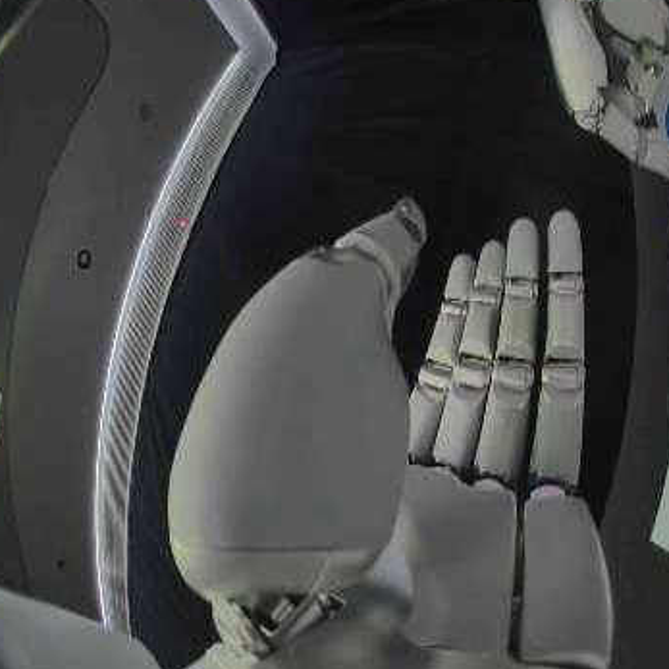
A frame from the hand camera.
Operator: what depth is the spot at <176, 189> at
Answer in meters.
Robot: around 1.33 meters
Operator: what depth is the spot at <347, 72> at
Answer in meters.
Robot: around 0.91 meters
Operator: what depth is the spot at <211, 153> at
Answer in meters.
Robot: around 1.41 meters
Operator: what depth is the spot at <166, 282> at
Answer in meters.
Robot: around 1.32 meters
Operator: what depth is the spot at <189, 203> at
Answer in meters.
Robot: around 1.36 meters
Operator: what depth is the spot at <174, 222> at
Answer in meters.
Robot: around 1.31 meters
